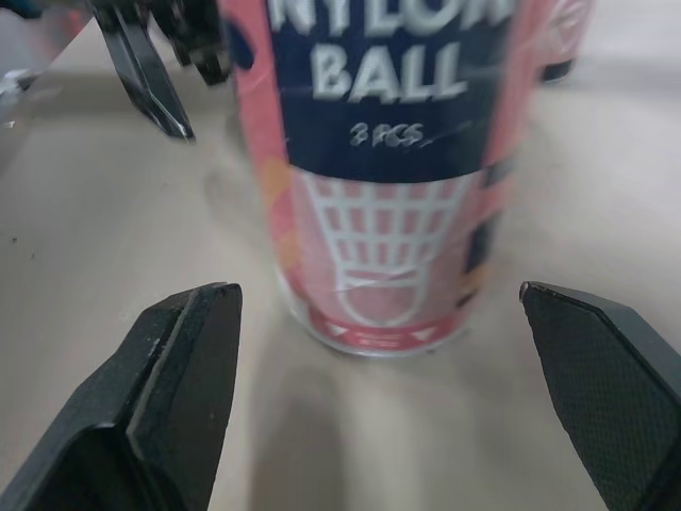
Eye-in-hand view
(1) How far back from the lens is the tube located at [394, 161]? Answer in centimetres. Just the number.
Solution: 7.3
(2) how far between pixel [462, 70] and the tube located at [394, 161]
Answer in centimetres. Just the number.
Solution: 1.8
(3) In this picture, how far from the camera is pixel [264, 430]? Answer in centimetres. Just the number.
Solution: 10.2
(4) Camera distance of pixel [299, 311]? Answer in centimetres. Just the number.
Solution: 12.0
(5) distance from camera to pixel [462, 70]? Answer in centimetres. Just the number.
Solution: 6.5
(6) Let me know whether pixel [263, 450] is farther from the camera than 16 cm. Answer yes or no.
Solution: No.
